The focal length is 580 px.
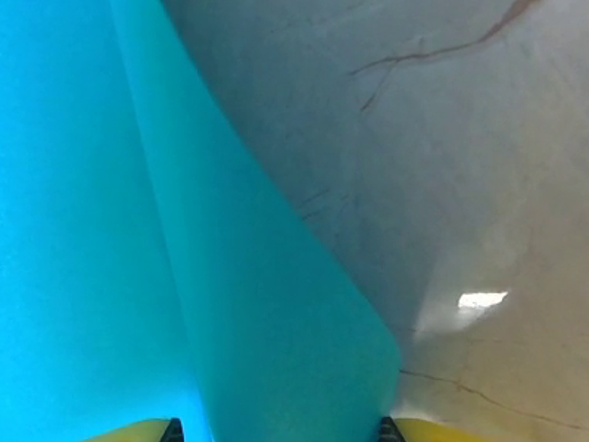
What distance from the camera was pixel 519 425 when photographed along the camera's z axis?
0.289 ft

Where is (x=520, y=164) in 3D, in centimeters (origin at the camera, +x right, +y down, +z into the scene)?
(2.7, -0.7, 7.1)

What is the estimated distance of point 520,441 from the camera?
0.089 m

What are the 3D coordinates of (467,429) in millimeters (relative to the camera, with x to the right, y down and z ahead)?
(28, 34, 94)

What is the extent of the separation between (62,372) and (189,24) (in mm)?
69

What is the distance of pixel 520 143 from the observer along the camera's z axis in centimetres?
7.0

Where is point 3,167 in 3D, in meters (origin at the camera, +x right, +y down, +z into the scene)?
(-0.049, -0.009, 0.096)

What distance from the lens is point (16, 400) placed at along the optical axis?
0.112 meters

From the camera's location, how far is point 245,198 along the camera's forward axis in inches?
3.32

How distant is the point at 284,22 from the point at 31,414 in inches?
3.59

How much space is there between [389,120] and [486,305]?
2.9 cm

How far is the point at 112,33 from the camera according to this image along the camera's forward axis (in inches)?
3.44

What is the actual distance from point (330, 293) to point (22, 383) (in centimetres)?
6.7

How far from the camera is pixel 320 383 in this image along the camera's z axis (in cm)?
8.9

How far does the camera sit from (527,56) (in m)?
0.066

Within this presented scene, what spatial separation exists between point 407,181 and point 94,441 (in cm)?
5.6

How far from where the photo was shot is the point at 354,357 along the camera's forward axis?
3.47 inches
